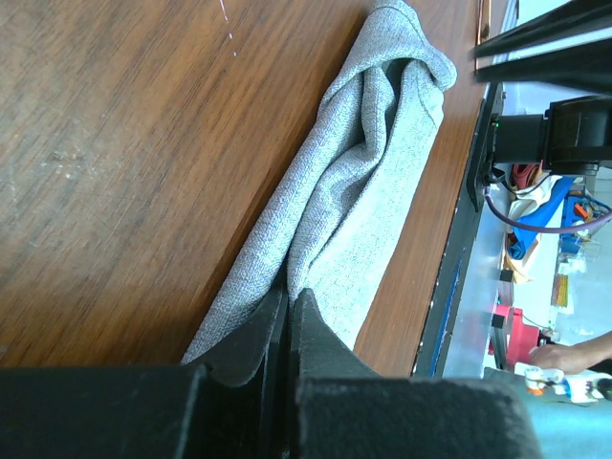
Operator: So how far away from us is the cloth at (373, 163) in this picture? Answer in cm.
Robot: 15.3 cm
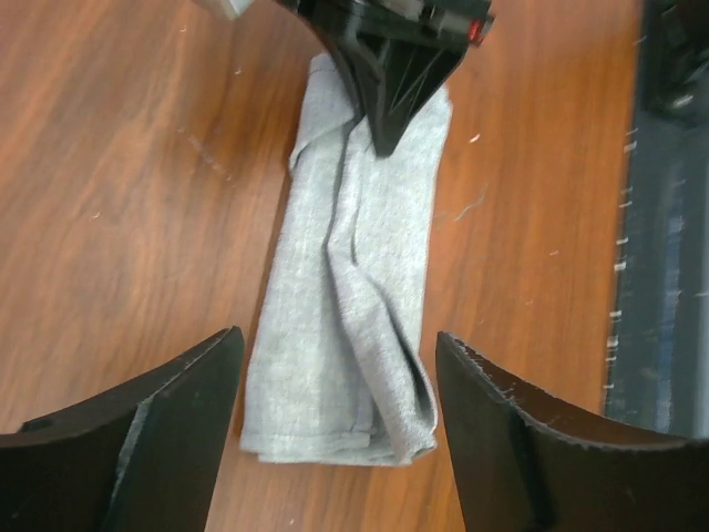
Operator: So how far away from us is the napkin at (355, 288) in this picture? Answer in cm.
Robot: 24.7 cm
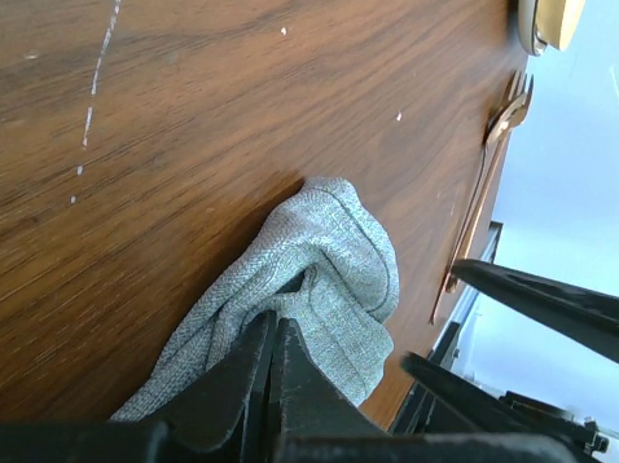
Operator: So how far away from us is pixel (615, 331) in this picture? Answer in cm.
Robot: 12.2 cm
